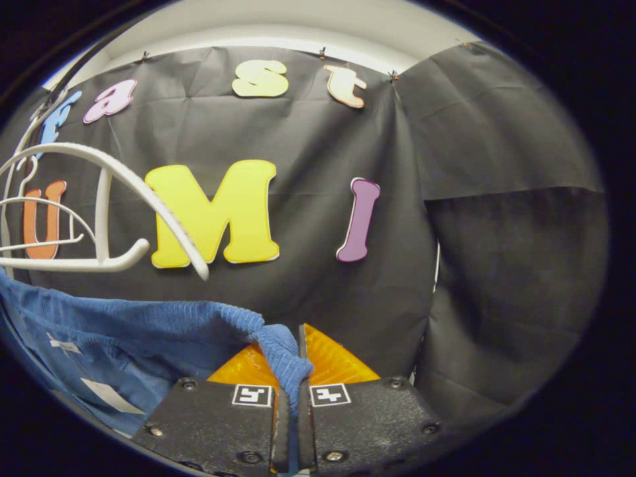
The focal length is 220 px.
> Which of point [258, 168] or point [398, 175] is the shorter distance from the camera?
Point [258, 168]
> What's the depth to point [418, 287] (inches)?
About 28.8 inches
> Can you tell if point [201, 136] is closer to the camera than point [367, 373]? Write 1 for yes and 0 for no.
0
> At what distance from the camera does point [120, 277] appear (inches)?
About 15.0 inches
> What depth would a depth sensor at the camera report for point [399, 270] (inches)?
About 27.6 inches
> Estimate the distance that separates point [398, 175] and point [120, 277]. I need it in inches.
About 37.8 inches
